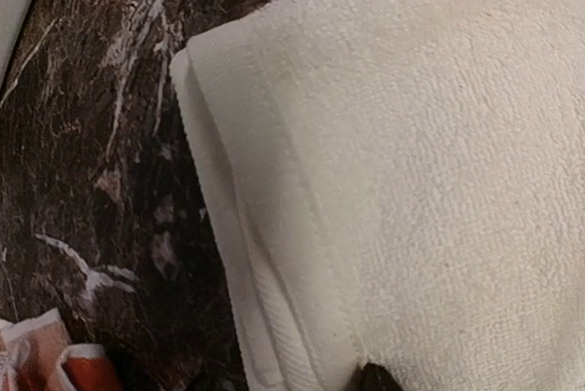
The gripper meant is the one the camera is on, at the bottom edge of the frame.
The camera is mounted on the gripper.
How far must I push the gripper forward so the fingertips line up with the cream towel located at (x=416, y=132)? No need to be exact. Write numbers in words. Answer: Two centimetres
In gripper terms, how much left/right and up/down until the tool tip points at the orange towel located at (x=24, y=390)? No need to be exact. Write numbers in words. Answer: Ten centimetres left and three centimetres down
I need to line up with the cream towel located at (x=416, y=132). How far sideways? No need to be exact. Write numbers in words. Answer: Three centimetres right
Please tell me the depth of the orange towel located at (x=24, y=390) as seen from the camera. No need to be exact. Write numbers in words. Answer: Ten centimetres
